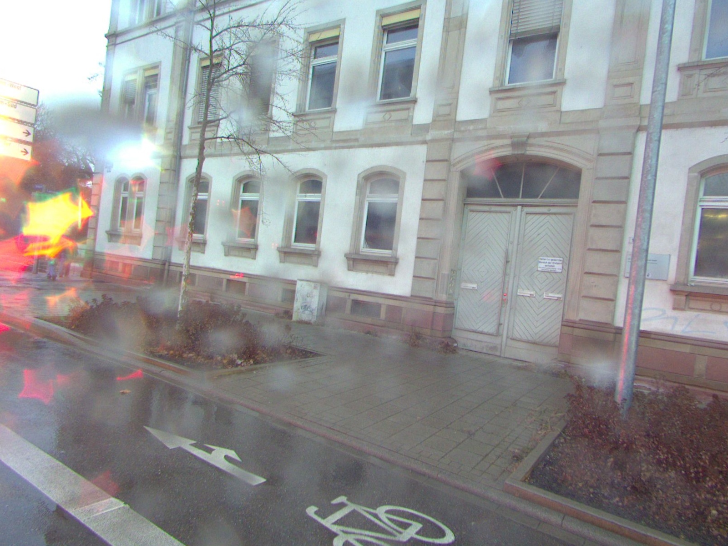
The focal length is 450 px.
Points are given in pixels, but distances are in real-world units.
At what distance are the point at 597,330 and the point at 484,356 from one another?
7.40 feet

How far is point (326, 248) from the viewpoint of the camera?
11813 millimetres

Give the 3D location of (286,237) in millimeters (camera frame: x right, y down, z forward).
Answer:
(-2135, -945, 12663)

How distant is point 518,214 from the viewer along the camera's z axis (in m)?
9.42

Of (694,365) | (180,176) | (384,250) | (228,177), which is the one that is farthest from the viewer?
(180,176)

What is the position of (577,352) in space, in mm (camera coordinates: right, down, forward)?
(3946, 1415, 8013)

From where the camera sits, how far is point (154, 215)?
16.2 metres

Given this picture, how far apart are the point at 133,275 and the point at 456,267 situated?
12.3m

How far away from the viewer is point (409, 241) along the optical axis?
10357 millimetres

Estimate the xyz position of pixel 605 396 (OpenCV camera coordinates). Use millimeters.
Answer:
(2782, 1360, 4955)

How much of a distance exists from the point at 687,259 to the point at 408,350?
211 inches

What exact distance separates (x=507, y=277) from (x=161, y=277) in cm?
1160

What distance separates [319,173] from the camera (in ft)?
39.8

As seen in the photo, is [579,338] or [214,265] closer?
[579,338]

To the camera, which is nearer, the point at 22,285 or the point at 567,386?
the point at 567,386

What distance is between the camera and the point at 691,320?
715cm

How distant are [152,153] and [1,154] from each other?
408cm

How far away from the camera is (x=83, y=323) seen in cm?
793

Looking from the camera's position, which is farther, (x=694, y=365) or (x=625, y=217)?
(x=625, y=217)

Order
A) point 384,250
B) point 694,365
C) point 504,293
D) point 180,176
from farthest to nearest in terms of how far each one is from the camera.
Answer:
point 180,176 → point 384,250 → point 504,293 → point 694,365

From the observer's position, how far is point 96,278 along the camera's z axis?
1799 cm

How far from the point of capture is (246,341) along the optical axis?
24.3 feet

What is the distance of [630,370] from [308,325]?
7.13 m
